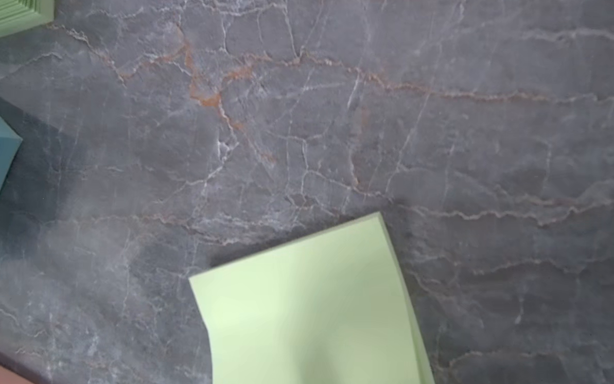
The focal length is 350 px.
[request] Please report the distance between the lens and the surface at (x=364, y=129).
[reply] 12.4 centimeters.
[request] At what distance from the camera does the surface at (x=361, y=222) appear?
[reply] 11.8 centimeters.
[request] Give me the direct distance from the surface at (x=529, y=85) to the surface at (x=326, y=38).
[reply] 7.0 centimeters.
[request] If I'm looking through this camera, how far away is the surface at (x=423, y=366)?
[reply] 10.5 centimeters.
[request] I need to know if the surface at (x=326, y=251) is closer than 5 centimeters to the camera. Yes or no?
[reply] No.
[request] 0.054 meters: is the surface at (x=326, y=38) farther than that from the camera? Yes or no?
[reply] Yes.
